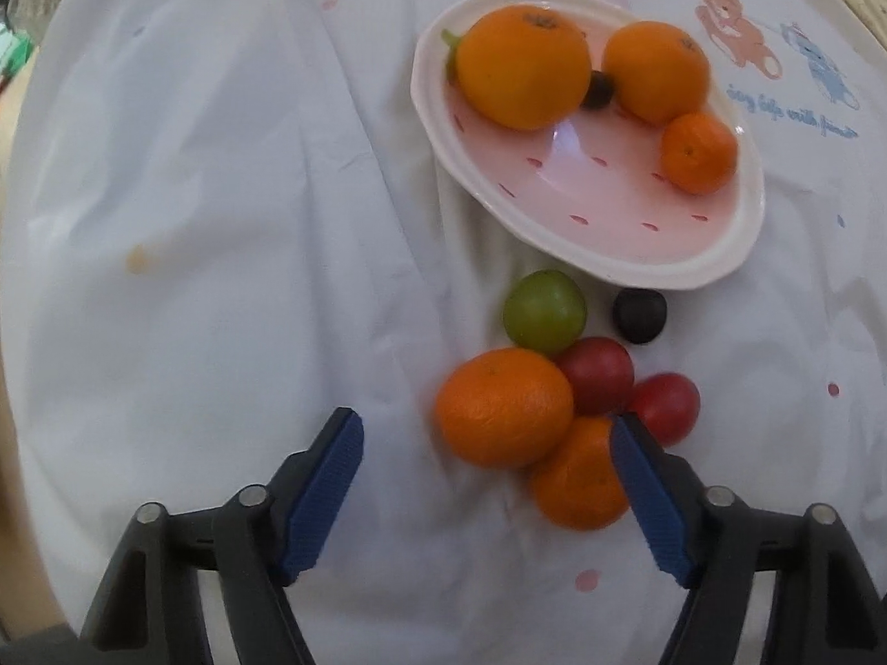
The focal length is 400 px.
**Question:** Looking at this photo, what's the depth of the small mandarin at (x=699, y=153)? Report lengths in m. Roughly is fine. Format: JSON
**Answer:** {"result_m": 0.16}

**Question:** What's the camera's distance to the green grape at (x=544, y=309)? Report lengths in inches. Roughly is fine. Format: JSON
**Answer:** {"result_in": 6}

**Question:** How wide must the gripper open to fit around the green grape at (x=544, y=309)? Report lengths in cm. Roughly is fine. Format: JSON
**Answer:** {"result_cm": 3}

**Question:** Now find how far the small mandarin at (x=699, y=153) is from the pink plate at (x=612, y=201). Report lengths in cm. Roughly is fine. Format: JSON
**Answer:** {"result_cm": 5}

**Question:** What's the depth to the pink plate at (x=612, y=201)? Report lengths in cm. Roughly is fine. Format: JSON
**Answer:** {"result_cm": 18}

